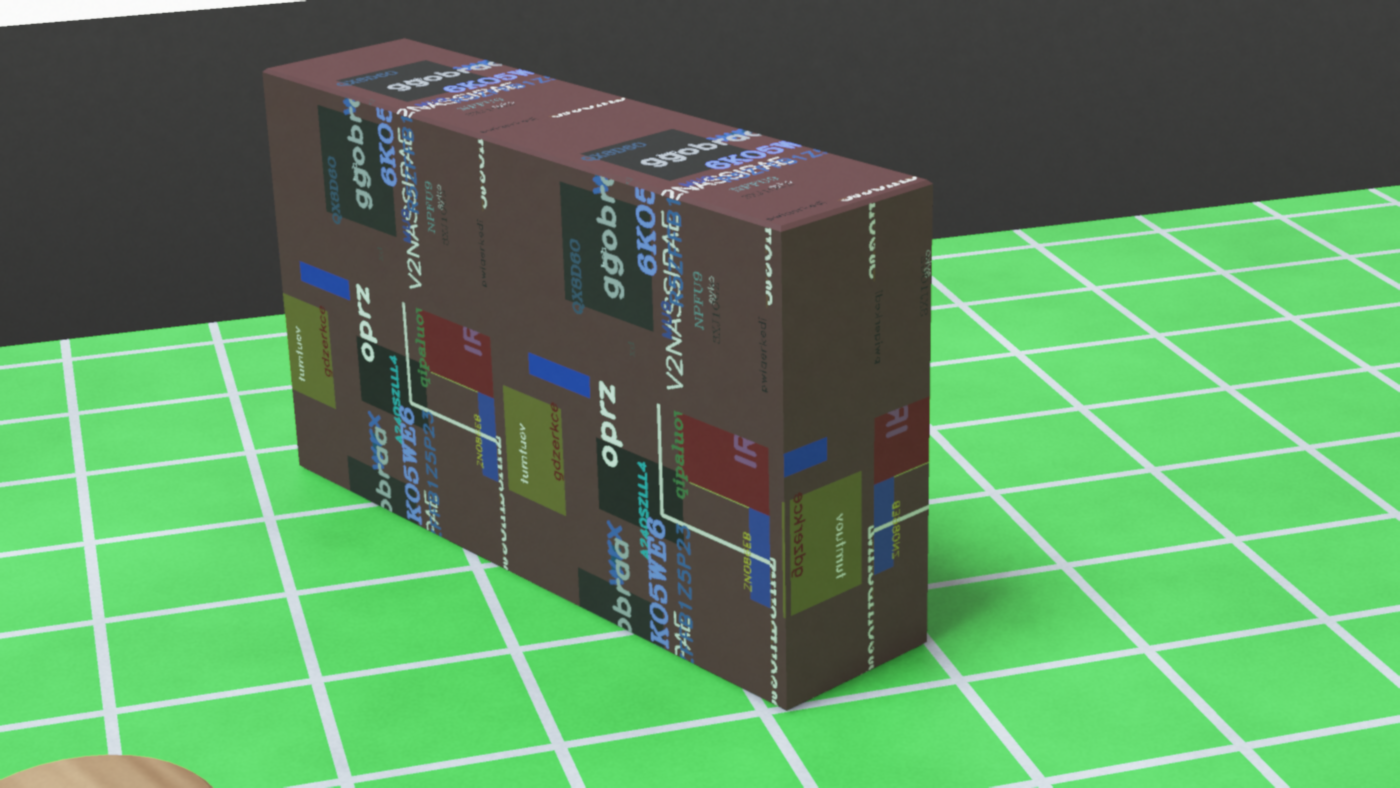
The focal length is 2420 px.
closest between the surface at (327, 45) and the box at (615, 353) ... the box at (615, 353)
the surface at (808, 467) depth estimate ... 44.5 cm
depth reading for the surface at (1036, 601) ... 50.1 cm
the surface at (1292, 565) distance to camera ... 51.4 cm
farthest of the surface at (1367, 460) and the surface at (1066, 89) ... the surface at (1066, 89)
